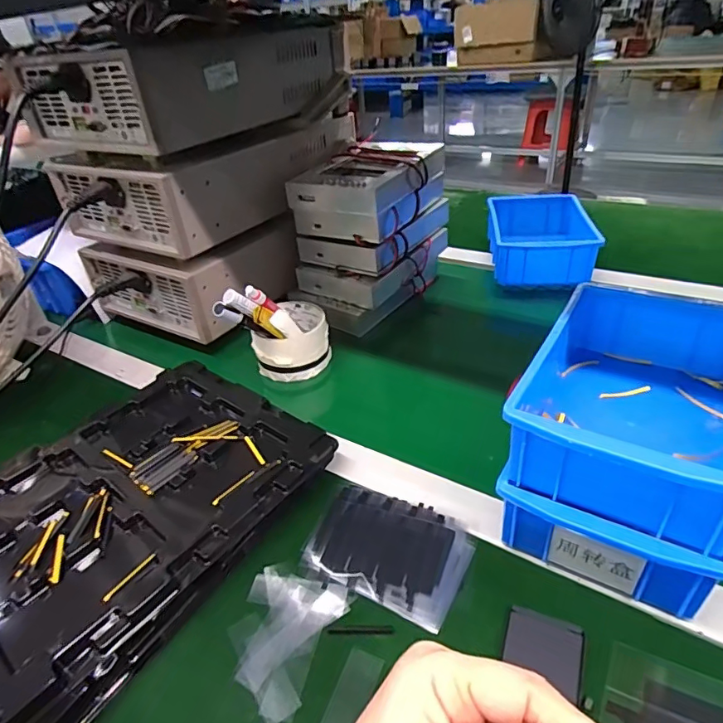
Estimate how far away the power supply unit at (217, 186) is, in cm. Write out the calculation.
Opposite edges: (51, 182), (355, 138)
Physical size: about 39.7 cm
Size in pixels = sqrt((355 - 51)^2 + (182 - 138)^2) = 307 px
Focal length: about 500 px
Distance = focal length * physical size / size in pixels = 500 * 39.7 / 307 = 64.7 cm
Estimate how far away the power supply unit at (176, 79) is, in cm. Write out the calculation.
Opposite edges: (27, 113), (340, 68)
Physical size: about 37.4 cm
Size in pixels = sqrt((340 - 27)^2 + (113 - 68)^2) = 316 px
Distance = focal length * physical size / size in pixels = 500 * 37.4 / 316 = 59.2 cm
